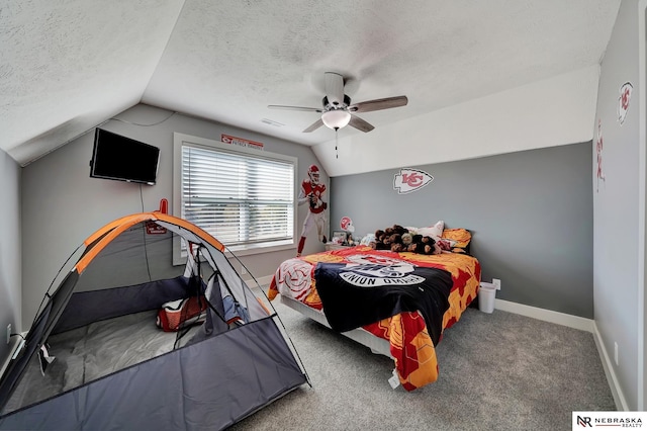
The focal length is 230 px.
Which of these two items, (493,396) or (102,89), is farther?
(102,89)

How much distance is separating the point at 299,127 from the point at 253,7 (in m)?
2.12

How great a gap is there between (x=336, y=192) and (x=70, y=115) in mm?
3843

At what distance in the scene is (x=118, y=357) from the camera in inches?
63.8

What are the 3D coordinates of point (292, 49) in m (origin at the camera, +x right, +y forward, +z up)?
(-0.24, 1.80, 1.29)

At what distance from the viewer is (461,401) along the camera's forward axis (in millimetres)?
1475

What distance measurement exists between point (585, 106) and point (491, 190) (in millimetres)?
1127

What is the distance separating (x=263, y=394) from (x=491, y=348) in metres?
1.98

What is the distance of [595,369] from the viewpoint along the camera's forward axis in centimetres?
176

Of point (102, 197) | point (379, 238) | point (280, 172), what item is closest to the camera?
point (102, 197)

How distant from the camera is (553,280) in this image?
261cm

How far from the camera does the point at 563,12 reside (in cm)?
147

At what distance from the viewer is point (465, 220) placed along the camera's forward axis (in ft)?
10.7

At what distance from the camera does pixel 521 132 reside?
8.63 ft

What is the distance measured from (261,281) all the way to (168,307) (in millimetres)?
1793

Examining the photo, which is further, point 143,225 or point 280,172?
point 280,172

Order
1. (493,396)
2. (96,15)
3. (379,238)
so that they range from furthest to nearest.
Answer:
(379,238) → (493,396) → (96,15)

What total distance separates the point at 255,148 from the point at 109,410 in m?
3.32

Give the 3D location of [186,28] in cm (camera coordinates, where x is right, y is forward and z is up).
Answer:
(-95, 161, 130)

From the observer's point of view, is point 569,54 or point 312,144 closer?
point 569,54

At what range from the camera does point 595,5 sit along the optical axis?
55.4 inches

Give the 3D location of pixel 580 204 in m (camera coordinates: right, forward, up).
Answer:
(2.74, 2.46, 0.11)

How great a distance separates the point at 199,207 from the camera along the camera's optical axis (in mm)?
3215
